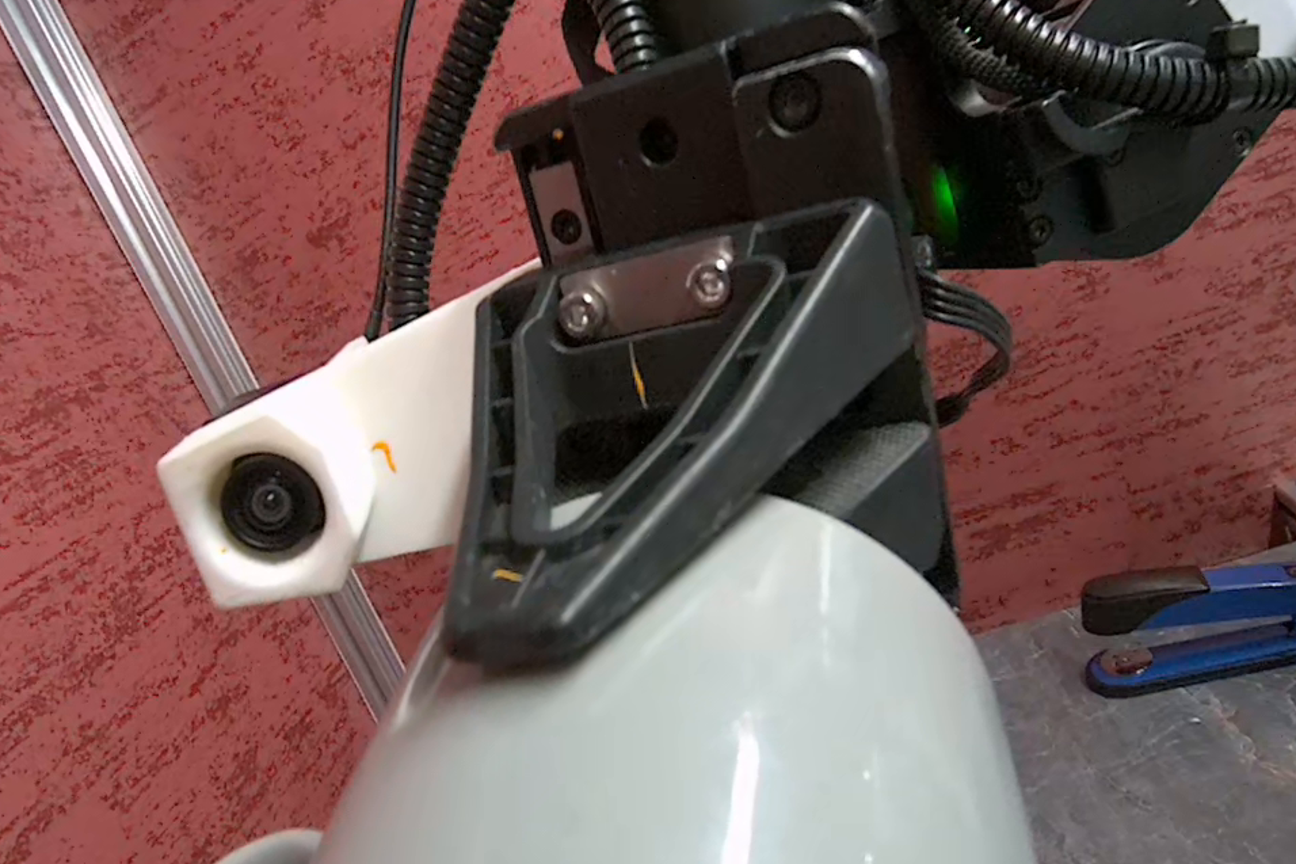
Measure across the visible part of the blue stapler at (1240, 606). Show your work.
True span ≈ 5.6 cm
Edge pixels: (1235, 566), (1250, 669)
Span in the image = √((1250 - 1235)² + (669 - 566)²) = 104 px
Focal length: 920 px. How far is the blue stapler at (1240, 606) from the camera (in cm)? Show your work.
Depth = focal length · true span / span in the image = 920 · 5.6 / 104 = 49.5 cm
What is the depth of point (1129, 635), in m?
0.556
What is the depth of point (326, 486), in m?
0.175
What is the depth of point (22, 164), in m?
0.677
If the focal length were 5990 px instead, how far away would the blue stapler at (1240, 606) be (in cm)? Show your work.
Depth = focal length · true span / span in the image = 5990 · 5.6 / 104 = 322.5 cm
